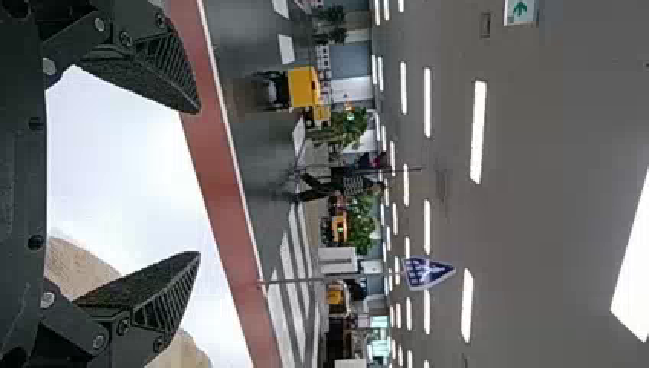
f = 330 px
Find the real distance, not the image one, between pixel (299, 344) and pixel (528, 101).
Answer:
~462 cm
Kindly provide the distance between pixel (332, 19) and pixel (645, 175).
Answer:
~1406 cm
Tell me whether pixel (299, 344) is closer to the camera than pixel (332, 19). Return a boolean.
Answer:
true
